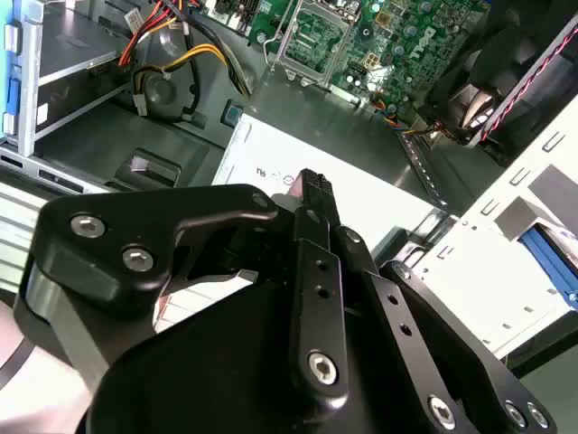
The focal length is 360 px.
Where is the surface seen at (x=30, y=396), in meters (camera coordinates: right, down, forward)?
(-0.272, 0.191, 0.373)

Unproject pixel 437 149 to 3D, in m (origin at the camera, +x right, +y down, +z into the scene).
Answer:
(0.124, -0.054, 0.295)

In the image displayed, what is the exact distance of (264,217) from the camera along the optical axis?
0.109 m

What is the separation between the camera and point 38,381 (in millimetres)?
382

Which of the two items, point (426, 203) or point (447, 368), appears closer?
point (447, 368)

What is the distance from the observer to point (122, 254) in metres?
0.070

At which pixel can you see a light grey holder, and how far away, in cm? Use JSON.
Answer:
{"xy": [488, 272], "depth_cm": 45.0}

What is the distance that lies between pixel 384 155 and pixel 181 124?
20.7cm

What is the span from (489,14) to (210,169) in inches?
9.52

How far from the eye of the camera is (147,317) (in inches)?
2.80

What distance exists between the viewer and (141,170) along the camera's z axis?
0.729ft

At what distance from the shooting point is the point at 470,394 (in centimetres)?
8.6

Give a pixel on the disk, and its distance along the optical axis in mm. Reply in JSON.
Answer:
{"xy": [550, 249], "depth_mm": 334}

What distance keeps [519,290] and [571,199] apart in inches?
7.93

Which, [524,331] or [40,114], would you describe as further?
[524,331]

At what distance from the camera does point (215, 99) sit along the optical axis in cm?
34.0

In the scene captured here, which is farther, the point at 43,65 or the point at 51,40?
the point at 51,40

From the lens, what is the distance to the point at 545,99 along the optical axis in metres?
0.177

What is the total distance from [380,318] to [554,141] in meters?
0.156
